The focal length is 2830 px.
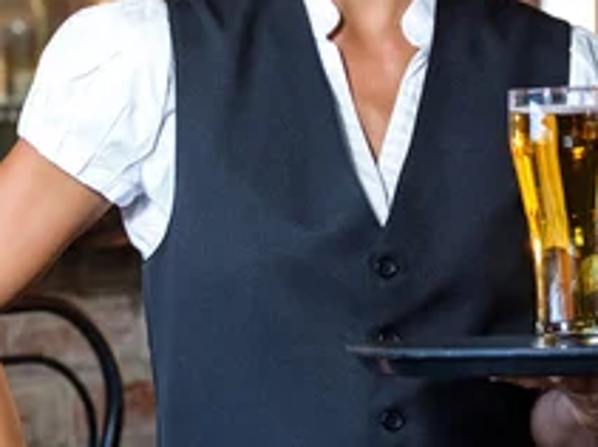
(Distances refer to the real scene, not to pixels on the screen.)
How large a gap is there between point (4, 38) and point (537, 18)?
162 inches

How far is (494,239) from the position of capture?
181 centimetres

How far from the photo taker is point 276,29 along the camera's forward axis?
6.01 feet

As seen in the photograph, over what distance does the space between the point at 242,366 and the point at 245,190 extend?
0.36ft

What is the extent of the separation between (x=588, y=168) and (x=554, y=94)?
0.05 meters

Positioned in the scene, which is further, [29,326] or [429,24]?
[29,326]

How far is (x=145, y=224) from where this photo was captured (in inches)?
72.0

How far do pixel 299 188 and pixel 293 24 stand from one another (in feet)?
0.38

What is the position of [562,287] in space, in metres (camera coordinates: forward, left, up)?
(1.73, -0.16, -0.04)

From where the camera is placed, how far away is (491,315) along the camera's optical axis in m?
1.81

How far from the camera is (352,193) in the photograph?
1.79 m

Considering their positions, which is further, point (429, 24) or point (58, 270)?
point (58, 270)

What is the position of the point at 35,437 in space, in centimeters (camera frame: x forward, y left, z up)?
(355, 33, -27)

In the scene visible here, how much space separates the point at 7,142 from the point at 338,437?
4250mm

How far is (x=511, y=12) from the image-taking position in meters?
1.89

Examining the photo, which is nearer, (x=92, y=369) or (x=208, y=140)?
(x=208, y=140)

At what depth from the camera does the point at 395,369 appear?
1.64 metres

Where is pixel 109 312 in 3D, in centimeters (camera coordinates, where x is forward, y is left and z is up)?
(360, 24, -11)

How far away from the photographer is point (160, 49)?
1.80m

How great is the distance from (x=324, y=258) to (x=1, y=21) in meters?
4.23

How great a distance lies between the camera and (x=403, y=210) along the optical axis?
1786 millimetres
